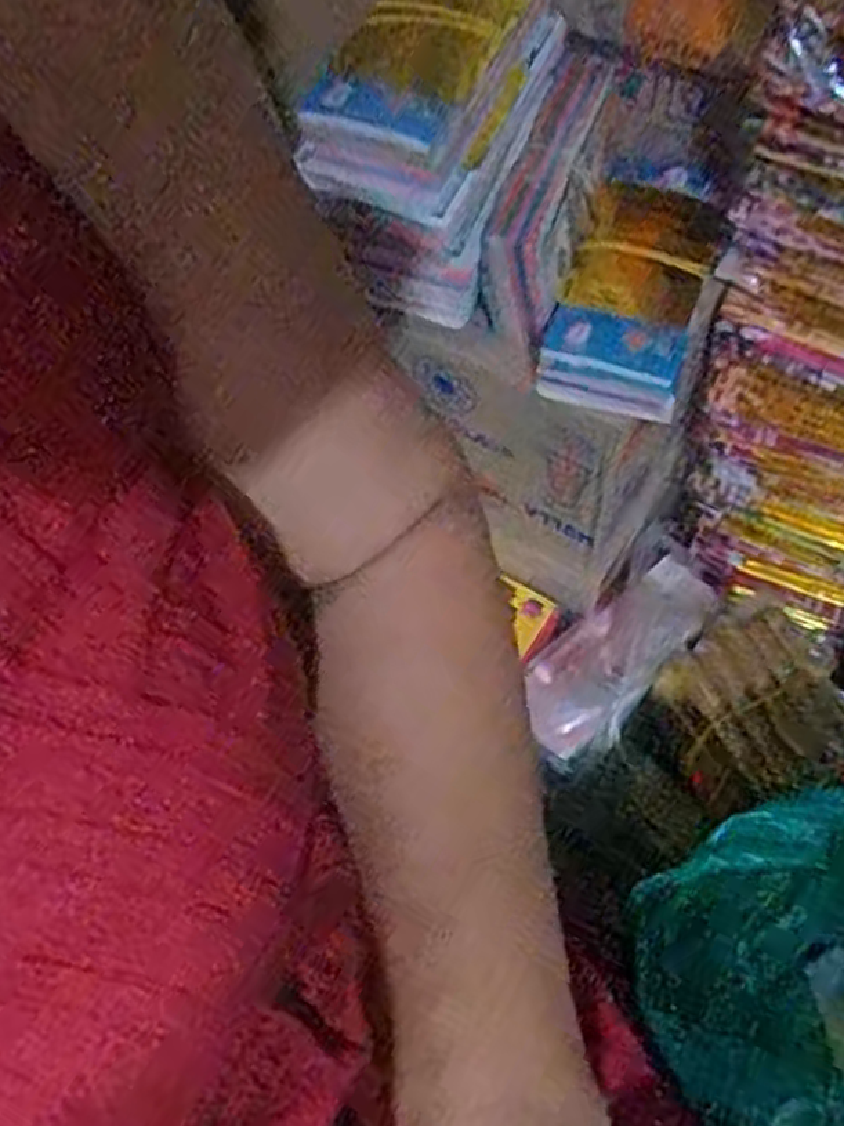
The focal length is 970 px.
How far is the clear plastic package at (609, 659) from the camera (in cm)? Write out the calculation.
Endpoints: (535, 740), (699, 577)
Real span ≈ 14.1 cm
Span in pixels = sqrt((699 - 535)^2 + (740 - 577)^2) = 231 px
Depth = focal length * real span / span in pixels = 970 * 14.1 / 231 = 59.2 cm
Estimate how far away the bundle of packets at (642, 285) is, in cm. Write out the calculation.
Endpoints: (661, 183), (595, 411)
Real span ≈ 12.0 cm
Span in pixels = sqrt((661 - 595)^2 + (411 - 183)^2) = 237 px
Depth = focal length * real span / span in pixels = 970 * 12.0 / 237 = 49.1 cm
